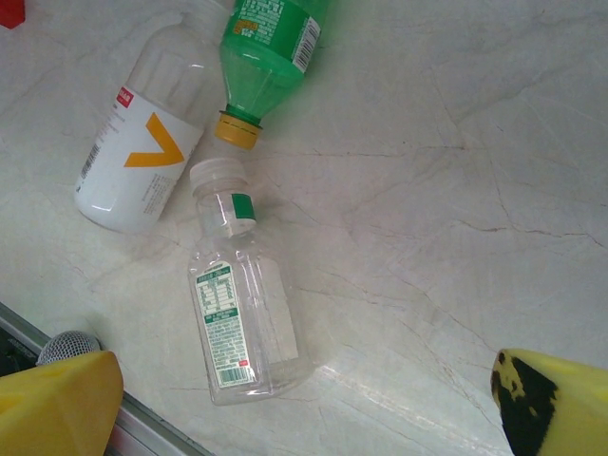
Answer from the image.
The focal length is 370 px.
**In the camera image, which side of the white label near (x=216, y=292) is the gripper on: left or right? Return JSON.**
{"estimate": "right"}

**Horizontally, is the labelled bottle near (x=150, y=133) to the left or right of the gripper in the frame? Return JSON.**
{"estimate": "left"}

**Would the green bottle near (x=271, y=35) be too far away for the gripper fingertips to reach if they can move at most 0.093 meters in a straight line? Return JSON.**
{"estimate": true}

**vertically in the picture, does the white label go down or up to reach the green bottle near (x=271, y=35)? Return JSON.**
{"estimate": "up"}

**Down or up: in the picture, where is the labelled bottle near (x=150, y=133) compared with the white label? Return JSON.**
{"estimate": "up"}

